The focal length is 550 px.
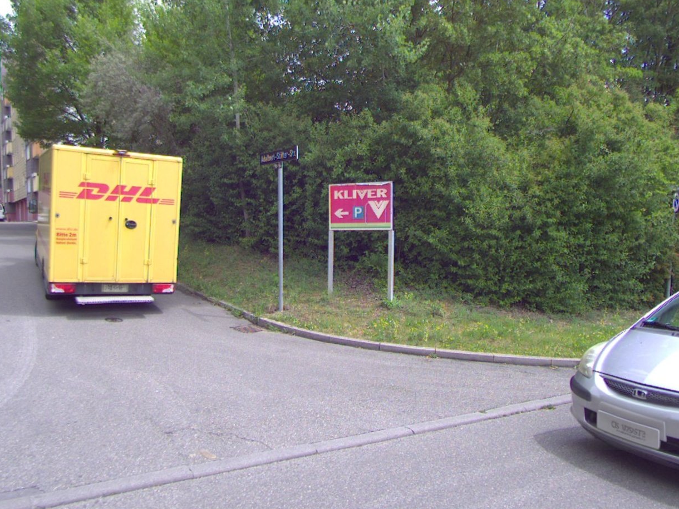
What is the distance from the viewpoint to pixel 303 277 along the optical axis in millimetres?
11104

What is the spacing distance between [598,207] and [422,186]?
10.5 ft

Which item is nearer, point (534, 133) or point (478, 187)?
point (478, 187)

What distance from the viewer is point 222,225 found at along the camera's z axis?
14239mm

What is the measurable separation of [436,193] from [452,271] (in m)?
1.66

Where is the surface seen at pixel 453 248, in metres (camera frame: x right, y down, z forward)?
(2.19, -0.10, 10.98)

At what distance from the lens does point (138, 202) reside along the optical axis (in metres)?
8.59

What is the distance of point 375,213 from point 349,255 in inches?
103

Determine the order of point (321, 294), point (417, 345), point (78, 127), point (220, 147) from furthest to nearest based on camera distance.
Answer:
point (78, 127)
point (220, 147)
point (321, 294)
point (417, 345)

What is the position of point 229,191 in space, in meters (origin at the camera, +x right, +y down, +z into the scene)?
(-2.70, -1.50, 13.25)

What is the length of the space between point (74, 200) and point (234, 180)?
564 cm

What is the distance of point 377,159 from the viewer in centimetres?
1117

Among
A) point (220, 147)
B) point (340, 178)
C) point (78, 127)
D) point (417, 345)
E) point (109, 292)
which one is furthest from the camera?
point (78, 127)

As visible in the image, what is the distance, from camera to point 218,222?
14.2 meters

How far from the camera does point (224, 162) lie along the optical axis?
43.1 ft

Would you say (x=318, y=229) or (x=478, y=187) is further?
(x=318, y=229)

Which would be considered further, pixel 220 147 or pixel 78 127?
pixel 78 127

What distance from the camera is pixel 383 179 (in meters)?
11.1

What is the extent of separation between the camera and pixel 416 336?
843cm

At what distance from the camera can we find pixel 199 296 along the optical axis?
10.9 meters

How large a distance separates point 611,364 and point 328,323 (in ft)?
15.0

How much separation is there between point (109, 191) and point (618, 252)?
32.2ft

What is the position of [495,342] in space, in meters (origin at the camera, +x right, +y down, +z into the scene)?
(2.26, 1.25, 8.35)
